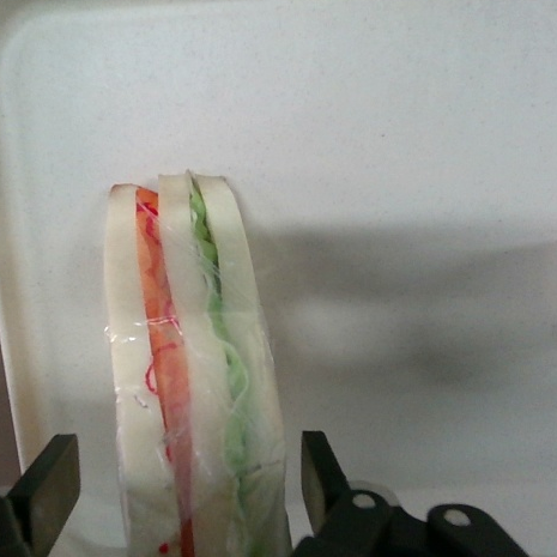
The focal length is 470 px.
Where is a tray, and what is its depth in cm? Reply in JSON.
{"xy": [409, 126], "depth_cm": 17.3}
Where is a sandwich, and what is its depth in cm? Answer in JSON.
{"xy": [194, 377], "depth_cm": 13.3}
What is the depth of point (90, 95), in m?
0.179
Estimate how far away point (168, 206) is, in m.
0.166
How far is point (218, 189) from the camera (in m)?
0.177
